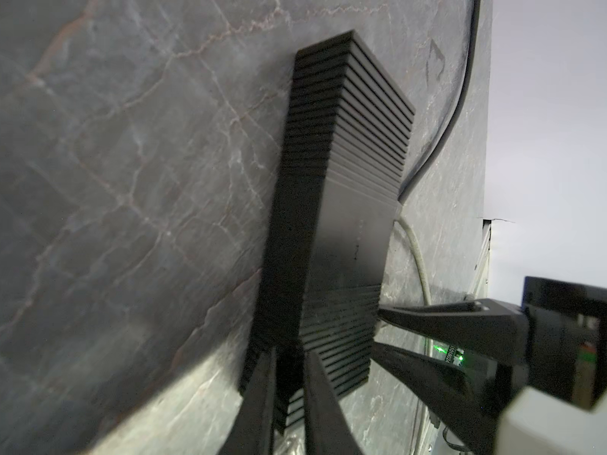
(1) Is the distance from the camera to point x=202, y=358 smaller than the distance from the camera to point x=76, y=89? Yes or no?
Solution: No.
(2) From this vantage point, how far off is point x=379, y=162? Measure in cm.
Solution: 12.1
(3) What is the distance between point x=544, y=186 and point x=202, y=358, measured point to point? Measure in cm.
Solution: 65.3
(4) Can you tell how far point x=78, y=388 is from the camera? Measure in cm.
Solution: 6.7
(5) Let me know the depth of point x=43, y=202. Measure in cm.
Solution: 5.6
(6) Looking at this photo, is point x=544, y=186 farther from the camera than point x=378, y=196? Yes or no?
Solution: Yes.
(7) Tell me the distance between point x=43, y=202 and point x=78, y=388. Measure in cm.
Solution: 4.8
